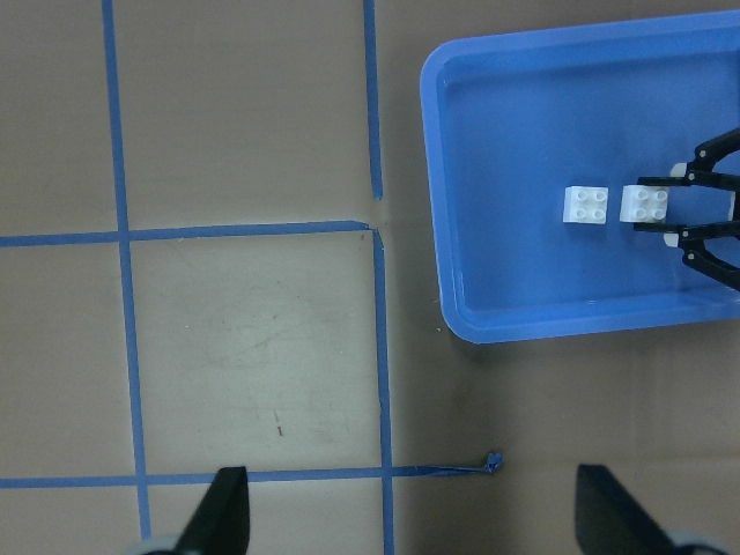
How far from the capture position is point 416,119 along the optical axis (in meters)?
0.50

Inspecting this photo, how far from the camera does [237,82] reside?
0.50 meters

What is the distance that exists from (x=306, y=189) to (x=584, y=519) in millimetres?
411

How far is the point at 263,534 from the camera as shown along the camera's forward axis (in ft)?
1.74

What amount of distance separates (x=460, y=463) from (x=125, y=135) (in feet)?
1.47

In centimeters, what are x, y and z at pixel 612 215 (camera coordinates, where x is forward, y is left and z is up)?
(50.0, -22.2, 5.7)

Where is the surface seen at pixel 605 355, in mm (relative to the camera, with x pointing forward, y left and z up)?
(511, -220, -75)

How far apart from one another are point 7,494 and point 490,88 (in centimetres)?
61.6

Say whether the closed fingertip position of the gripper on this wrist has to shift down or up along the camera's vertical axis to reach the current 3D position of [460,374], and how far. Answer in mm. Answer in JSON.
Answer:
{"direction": "down", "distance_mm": 35}

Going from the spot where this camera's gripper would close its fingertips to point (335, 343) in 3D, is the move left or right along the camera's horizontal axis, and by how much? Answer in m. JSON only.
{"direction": "left", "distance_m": 0.050}

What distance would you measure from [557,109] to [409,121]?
0.14 meters

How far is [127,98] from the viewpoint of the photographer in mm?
502

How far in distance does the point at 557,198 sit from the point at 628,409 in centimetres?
21.5

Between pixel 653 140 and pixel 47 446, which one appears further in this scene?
pixel 47 446

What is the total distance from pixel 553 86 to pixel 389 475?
15.79 inches

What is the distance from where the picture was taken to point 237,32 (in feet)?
1.63

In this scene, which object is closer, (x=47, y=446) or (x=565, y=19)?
(x=565, y=19)

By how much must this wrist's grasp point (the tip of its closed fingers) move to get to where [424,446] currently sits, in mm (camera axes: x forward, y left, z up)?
(360, -37, -107)

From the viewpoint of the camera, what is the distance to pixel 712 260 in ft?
1.42

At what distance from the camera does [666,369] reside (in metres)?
0.51

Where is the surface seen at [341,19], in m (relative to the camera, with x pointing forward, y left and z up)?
(0.493, 0.031, 0.238)

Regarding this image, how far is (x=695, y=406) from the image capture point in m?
0.51

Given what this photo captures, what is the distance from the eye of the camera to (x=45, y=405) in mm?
524

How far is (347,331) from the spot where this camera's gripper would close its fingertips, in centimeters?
35.5
